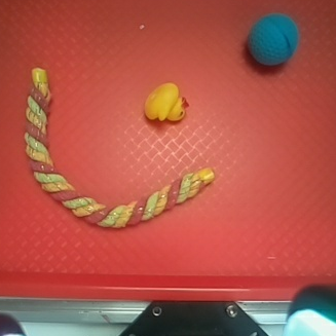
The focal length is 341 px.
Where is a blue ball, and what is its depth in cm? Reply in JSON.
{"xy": [272, 39], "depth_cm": 27.2}
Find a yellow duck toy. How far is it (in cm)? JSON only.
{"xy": [164, 103], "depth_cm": 27.4}
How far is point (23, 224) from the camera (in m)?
0.280
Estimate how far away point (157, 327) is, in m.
0.265
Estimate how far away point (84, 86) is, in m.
0.288
